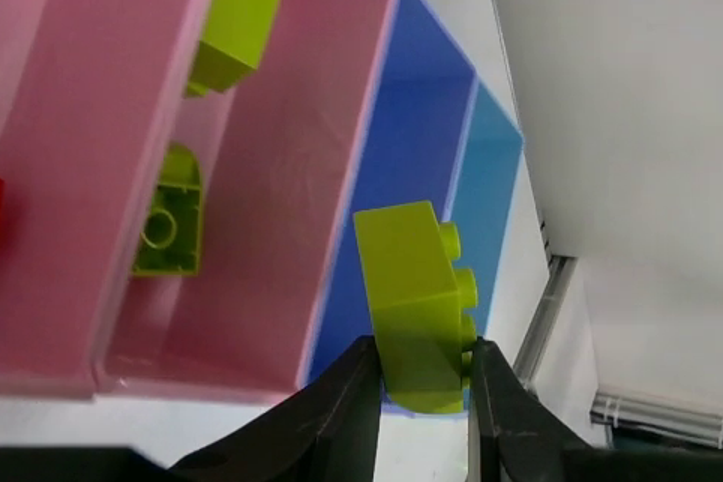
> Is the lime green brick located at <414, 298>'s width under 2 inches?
Yes
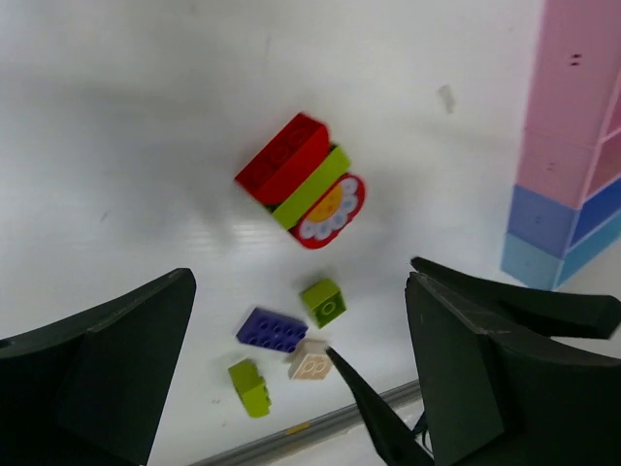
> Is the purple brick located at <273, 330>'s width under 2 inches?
Yes
